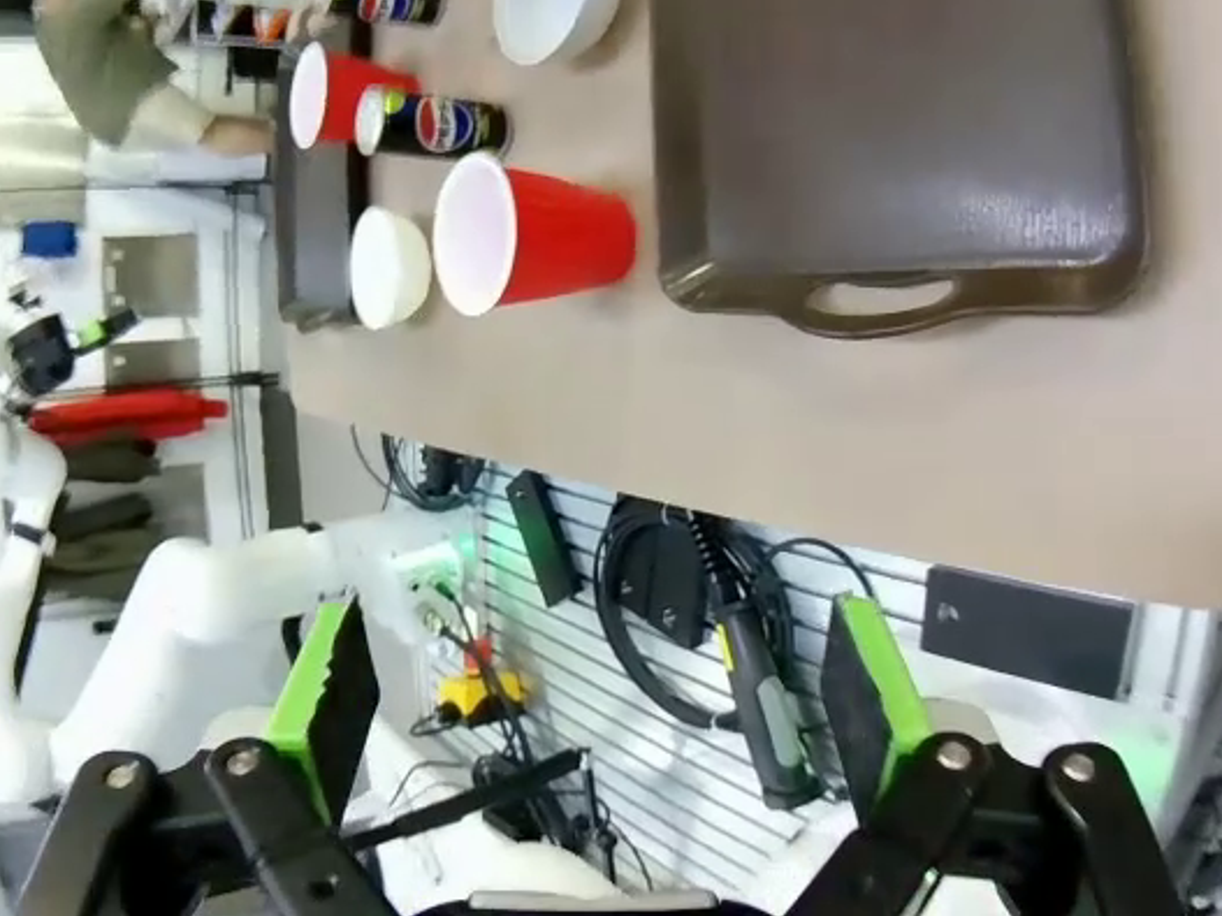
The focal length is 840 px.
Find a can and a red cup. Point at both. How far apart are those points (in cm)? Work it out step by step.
Can: at (406, 124), depth ≈ 60.4 cm
Red cup: at (520, 235), depth ≈ 47.8 cm
Difference across the image ≈ 14.6 cm
Depth difference = 60.4 - 47.8 = 12.6 cm
Total distance = sqrt(difference across the image^2 + depth difference^2) = sqrt(14.6^2 + 12.6^2) = 19.3 cm
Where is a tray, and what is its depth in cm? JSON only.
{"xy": [891, 82], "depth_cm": 38.2}
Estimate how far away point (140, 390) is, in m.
3.914
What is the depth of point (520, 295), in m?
0.506
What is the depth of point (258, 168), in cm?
411.6
